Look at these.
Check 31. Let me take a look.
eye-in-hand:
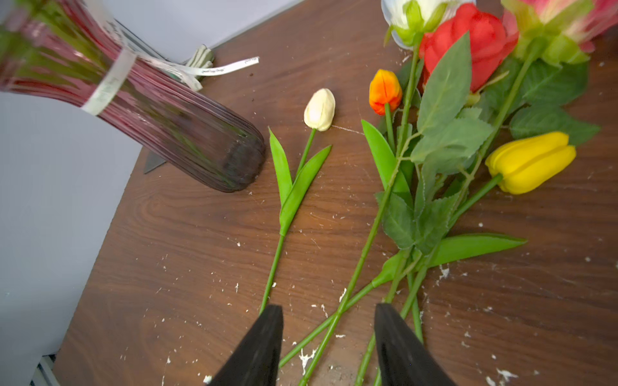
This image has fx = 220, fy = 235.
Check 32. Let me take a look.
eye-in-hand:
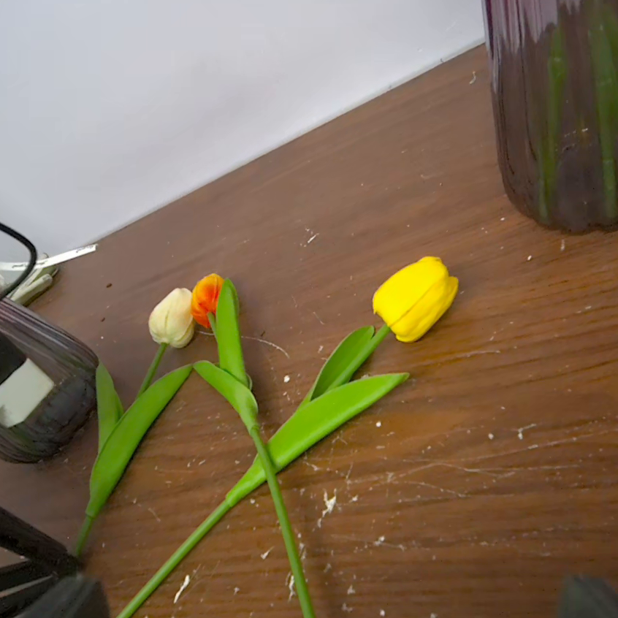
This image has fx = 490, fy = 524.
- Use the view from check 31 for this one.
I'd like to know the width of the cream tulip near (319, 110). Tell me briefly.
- I'd say 3.4 centimetres.
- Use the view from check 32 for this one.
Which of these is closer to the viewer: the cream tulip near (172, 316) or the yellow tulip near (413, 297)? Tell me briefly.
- Closer: the yellow tulip
